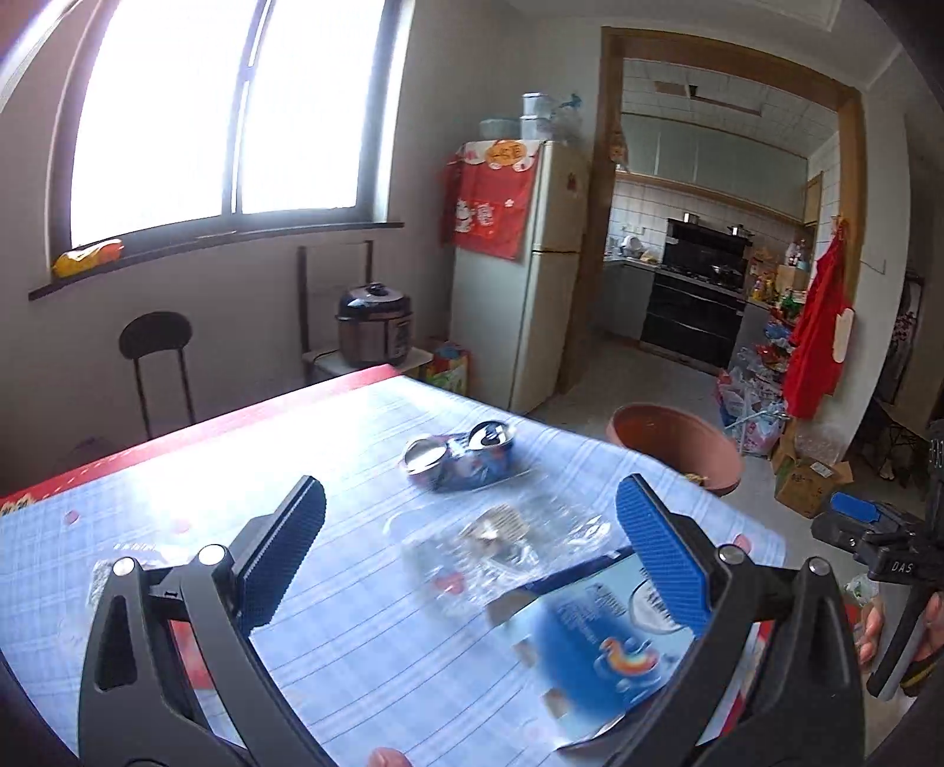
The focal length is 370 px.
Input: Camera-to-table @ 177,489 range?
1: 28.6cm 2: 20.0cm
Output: 1
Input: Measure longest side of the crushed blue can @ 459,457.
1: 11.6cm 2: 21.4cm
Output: 1
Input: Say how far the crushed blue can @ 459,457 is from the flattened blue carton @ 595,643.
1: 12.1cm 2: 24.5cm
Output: 2
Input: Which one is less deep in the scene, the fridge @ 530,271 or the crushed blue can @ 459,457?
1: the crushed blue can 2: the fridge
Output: 1
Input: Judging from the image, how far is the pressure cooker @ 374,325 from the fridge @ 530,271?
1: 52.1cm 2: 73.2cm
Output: 2
